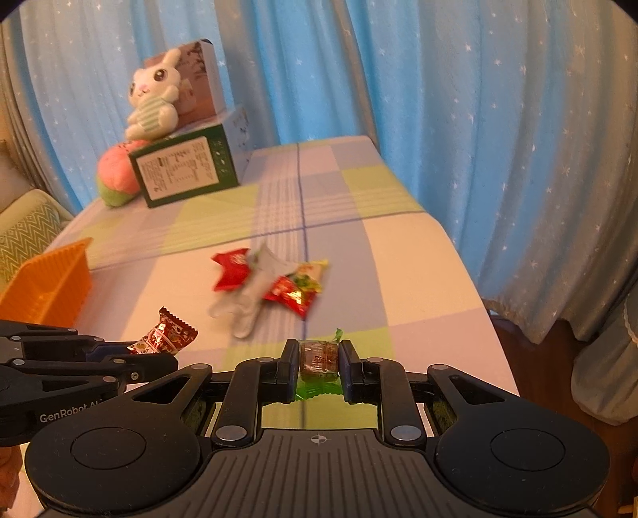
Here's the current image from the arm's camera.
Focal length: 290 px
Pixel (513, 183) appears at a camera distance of 28.3 inches.
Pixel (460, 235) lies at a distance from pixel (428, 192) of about 6.7 inches.
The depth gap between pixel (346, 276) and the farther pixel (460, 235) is 20.9 inches.
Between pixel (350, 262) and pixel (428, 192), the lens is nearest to pixel (350, 262).
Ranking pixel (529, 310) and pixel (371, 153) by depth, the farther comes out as pixel (529, 310).
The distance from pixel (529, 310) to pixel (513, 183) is 20.9 inches.
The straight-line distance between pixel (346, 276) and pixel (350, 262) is 0.9 inches.
